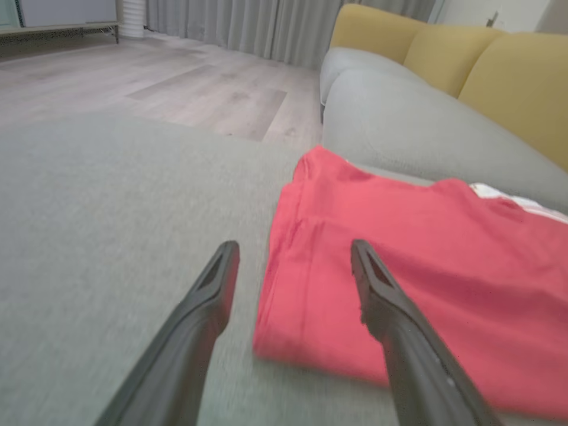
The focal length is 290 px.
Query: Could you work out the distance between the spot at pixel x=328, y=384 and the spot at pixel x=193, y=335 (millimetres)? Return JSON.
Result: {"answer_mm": 88}
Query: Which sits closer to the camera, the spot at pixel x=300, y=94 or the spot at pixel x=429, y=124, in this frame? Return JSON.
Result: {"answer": "spot at pixel x=429, y=124"}
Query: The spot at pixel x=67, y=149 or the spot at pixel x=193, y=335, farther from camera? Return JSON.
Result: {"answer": "spot at pixel x=67, y=149"}
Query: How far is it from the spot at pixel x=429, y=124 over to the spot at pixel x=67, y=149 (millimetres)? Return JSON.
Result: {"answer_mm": 683}
